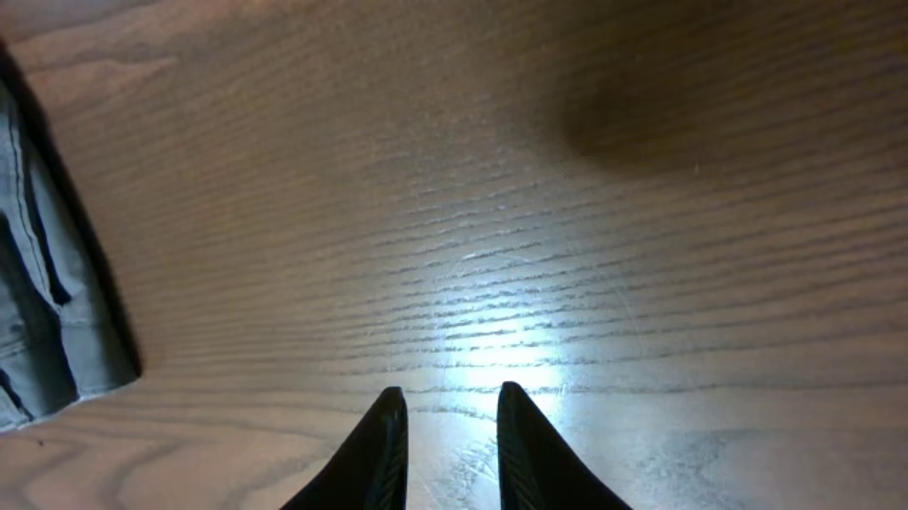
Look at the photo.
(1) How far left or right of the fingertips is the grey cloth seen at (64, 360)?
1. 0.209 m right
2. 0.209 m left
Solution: 2. 0.209 m left
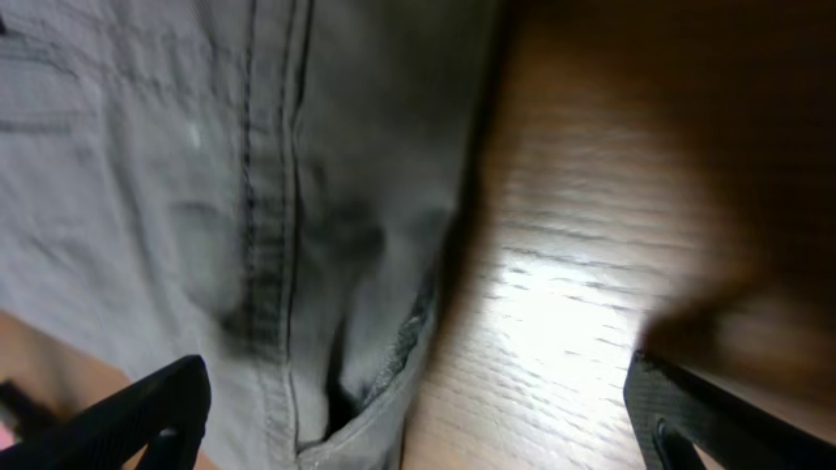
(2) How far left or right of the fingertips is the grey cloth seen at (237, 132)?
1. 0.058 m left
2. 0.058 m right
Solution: 1. 0.058 m left
